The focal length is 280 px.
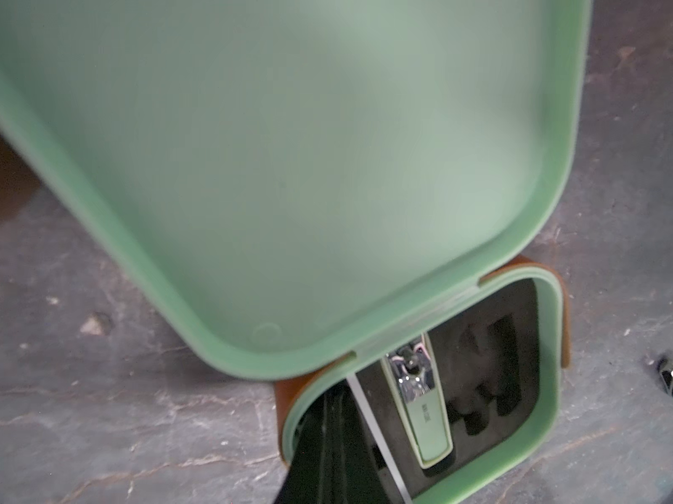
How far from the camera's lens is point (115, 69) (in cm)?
5.4

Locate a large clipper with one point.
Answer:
(418, 402)

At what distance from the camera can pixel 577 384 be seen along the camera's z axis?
0.168m

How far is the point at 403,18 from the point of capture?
0.060 m

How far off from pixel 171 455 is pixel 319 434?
64mm

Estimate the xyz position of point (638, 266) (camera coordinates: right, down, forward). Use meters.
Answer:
(0.148, 0.007, 0.142)

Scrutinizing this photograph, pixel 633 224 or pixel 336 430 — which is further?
pixel 633 224

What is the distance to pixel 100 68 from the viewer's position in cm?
5.4

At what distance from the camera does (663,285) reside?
156 mm

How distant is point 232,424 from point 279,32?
113 mm

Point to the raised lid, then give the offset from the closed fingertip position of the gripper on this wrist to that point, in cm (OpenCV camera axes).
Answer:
[273, 152], offset (-1.2, -7.0, -3.2)

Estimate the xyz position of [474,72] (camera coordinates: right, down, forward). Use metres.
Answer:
(0.034, -0.041, 0.069)

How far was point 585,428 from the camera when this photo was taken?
0.194 metres

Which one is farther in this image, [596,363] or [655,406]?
[655,406]

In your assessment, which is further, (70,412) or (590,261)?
(590,261)

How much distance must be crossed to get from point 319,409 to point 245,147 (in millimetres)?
70

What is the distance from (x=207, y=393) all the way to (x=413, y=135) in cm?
9.8

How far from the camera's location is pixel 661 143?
0.116m

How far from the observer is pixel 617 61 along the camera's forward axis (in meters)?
0.094
